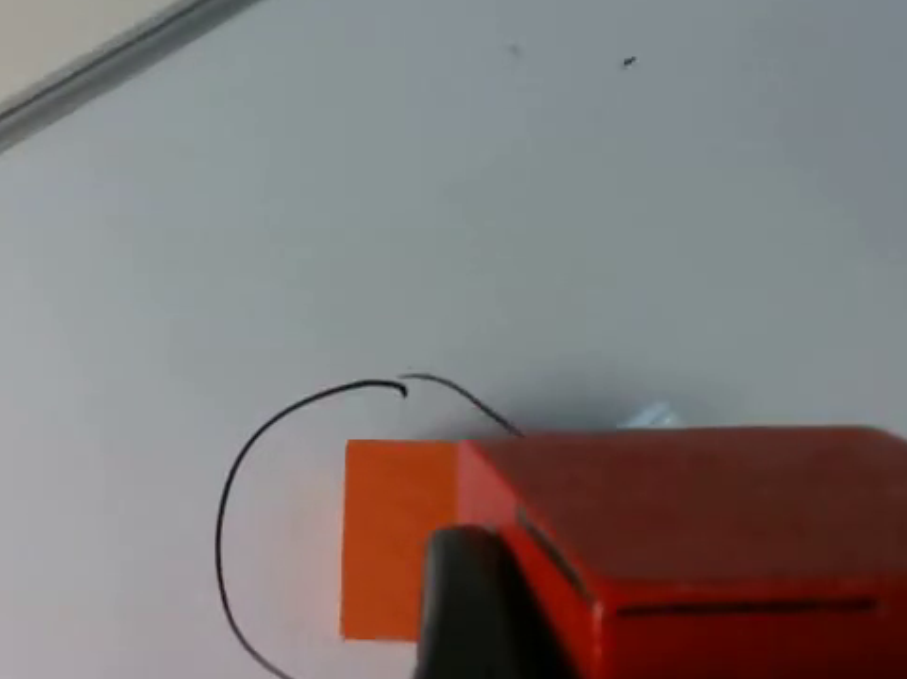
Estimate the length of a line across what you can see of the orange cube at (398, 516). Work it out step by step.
True size ~ 4.7 cm
Opposite edges: (395, 640), (400, 442)
Size in pixels = sqrt((400 - 395)**2 + (640 - 442)**2) = 198 px
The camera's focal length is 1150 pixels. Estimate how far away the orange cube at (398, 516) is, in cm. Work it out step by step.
Distance = focal length * true size / size in pixels = 1150 * 4.7 / 198 = 27.3 cm
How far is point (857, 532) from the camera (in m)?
0.10
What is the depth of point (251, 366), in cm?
36.0
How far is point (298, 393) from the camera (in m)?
0.36
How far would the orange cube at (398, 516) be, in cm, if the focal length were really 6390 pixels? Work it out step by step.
Distance = focal length * true size / size in pixels = 6390 * 4.7 / 198 = 151.7 cm
